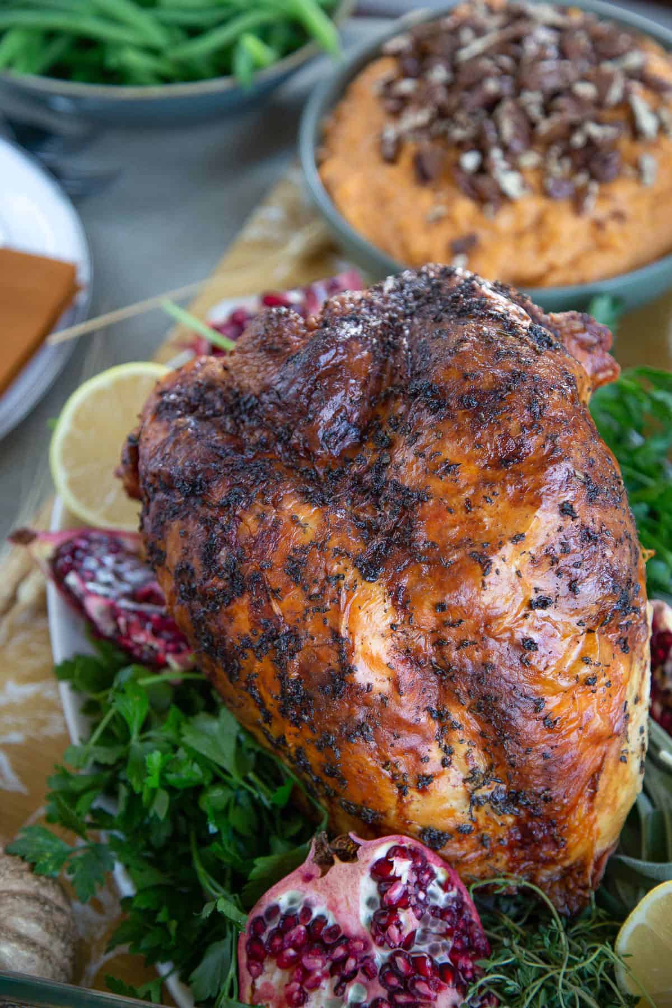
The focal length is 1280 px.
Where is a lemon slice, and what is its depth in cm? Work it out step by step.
Pixel: (100, 443)
Edge pixels: (84, 522), (120, 365)
Apparent size = √((120 − 84)² + (522 − 365)²) = 161 px
Actual size ≈ 6.9 cm
Depth = focal length × actual size / apparent size = 1280 × 6.9 / 161 = 54.9 cm
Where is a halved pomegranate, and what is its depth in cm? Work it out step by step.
Pixel: (111, 591)
Edge pixels: (20, 528), (190, 665)
Apparent size = √((190 − 20)² + (665 − 528)²) = 218 px
Actual size ≈ 8.5 cm
Depth = focal length × actual size / apparent size = 1280 × 8.5 / 218 = 49.9 cm
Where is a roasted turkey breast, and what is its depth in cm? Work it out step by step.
Pixel: (416, 568)
Edge pixels: (285, 311), (582, 900)
Apparent size = √((582 − 285)² + (900 − 311)²) = 660 px
Actual size ≈ 20.8 cm
Depth = focal length × actual size / apparent size = 1280 × 20.8 / 660 = 40.3 cm
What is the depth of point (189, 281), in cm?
68.1
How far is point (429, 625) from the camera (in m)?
0.395
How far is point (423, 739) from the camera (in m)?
0.399
